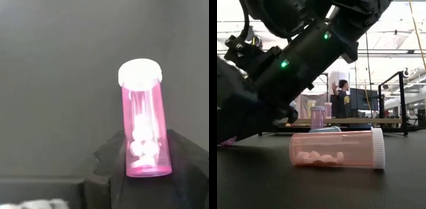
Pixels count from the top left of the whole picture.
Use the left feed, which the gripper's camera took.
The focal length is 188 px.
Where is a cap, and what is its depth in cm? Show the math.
Position in the image: (140, 73)
Edge pixels: (118, 75), (161, 73)
Size in pixels = sqrt((161 - 118)^2 + (75 - 73)^2) = 43 px
Actual size ≈ 2.6 cm
Depth = focal length * actual size / size in pixels = 188 * 2.6 / 43 = 11.4 cm
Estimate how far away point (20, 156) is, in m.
0.110
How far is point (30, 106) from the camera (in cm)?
12.5
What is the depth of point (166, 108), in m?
0.116
